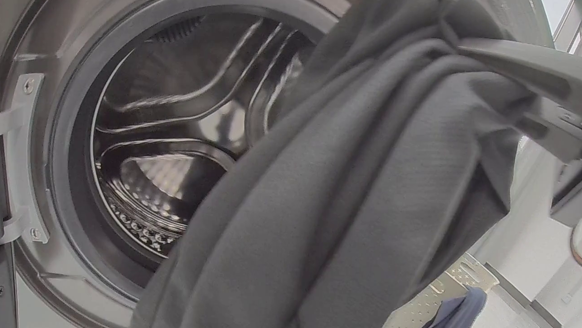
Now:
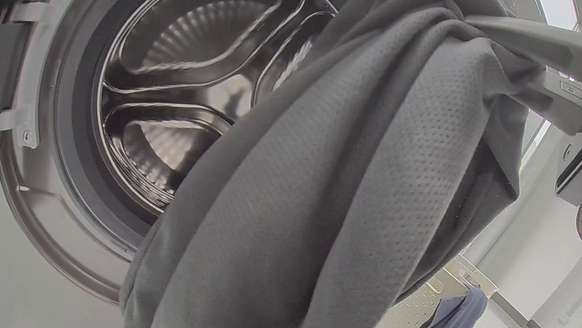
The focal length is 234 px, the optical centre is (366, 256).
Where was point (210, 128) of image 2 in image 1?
[205, 157]
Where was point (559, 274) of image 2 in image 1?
[560, 255]
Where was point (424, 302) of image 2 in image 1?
[427, 301]
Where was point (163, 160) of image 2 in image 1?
[162, 189]
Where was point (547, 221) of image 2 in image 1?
[547, 203]
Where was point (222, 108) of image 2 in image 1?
[214, 134]
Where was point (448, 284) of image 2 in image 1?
[448, 285]
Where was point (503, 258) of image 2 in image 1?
[504, 240]
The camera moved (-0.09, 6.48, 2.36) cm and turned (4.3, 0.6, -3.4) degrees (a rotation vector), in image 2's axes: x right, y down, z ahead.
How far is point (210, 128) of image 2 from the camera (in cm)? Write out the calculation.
In image 1: (205, 157)
Lens distortion: too large to triangulate
Depth by eye: about 35.0 cm
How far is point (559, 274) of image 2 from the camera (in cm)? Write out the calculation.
In image 1: (560, 255)
Lens distortion: too large to triangulate
Depth by eye: about 173.7 cm
